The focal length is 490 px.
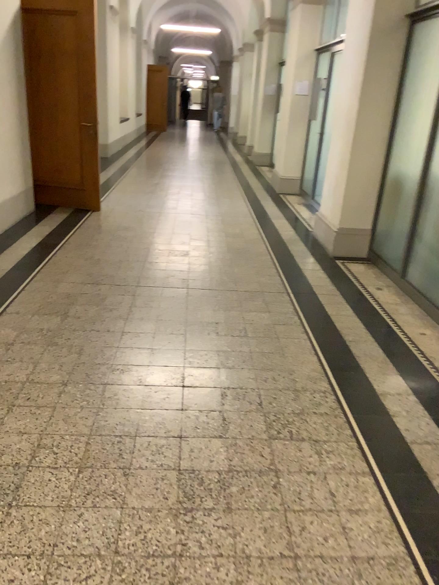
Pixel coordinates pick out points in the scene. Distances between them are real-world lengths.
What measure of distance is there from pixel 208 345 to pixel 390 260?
2222mm

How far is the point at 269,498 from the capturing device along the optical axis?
188 cm

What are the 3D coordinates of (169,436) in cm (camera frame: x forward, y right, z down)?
(218, -23, 65)

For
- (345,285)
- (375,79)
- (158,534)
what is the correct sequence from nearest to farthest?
(158,534) < (345,285) < (375,79)

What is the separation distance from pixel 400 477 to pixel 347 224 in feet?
10.6

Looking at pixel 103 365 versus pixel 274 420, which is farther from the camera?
pixel 103 365

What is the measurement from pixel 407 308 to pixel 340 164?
1.75 meters

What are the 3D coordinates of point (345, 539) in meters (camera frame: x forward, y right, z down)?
(1.73, 0.44, 0.88)

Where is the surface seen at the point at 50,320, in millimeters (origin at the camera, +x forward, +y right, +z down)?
(3166, -1108, 190)

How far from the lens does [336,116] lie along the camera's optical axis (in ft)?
16.2

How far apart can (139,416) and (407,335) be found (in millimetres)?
1939

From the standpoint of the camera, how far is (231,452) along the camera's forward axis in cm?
211

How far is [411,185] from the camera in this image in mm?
4008

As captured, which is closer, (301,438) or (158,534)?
(158,534)

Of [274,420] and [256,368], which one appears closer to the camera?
[274,420]

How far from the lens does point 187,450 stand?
2.10 meters

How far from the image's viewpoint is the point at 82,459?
200cm

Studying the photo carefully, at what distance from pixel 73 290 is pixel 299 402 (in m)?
1.98

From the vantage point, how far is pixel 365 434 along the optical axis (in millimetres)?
2277

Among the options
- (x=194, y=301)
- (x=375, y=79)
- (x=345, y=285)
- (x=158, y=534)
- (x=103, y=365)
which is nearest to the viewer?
(x=158, y=534)

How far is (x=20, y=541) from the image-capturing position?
5.36 ft

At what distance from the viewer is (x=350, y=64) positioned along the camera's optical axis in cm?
460

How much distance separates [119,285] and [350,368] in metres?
1.88
